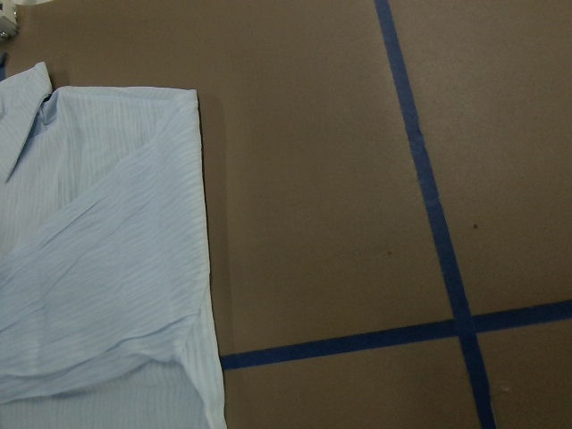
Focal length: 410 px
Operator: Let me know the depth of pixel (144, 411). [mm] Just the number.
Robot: 298
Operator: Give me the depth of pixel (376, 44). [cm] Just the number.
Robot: 31.3
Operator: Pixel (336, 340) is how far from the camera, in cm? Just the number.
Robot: 26.9
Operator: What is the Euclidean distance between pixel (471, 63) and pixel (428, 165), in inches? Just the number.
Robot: 3.1
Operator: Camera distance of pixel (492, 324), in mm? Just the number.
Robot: 242
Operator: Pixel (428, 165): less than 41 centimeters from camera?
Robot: Yes
